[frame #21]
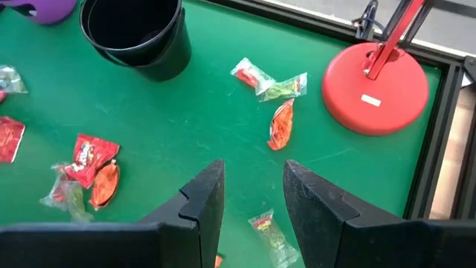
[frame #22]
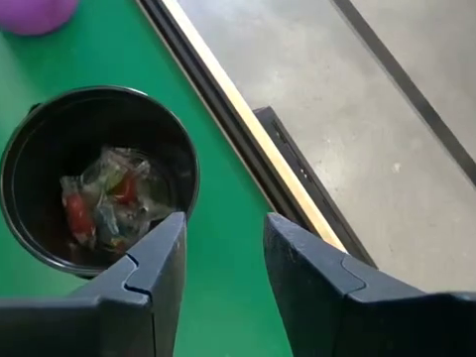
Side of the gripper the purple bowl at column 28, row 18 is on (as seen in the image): left
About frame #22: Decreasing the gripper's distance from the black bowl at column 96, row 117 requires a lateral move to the left.
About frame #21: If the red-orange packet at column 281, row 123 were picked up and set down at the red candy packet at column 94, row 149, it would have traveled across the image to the left.
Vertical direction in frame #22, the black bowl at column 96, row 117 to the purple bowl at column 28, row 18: up.
